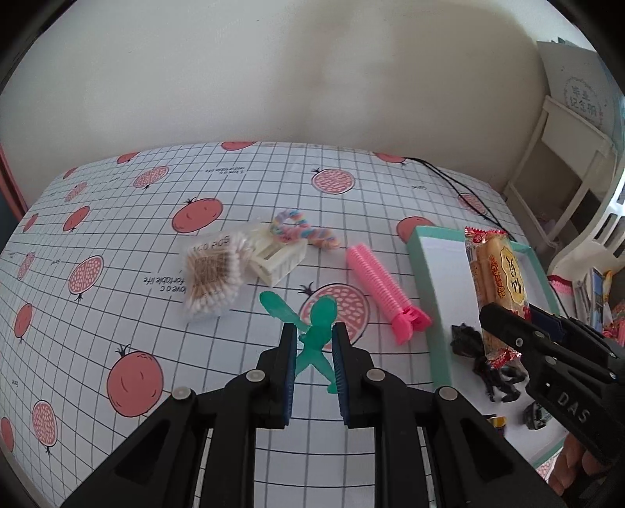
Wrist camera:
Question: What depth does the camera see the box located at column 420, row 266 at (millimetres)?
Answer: 232 mm

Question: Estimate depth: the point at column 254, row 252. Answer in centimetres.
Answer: 21.6 cm

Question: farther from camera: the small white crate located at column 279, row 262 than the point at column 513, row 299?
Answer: Yep

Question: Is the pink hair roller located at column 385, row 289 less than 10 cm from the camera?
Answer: Nope

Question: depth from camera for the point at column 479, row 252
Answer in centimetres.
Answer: 13.8 cm

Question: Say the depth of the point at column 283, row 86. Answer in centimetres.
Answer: 36.7 cm

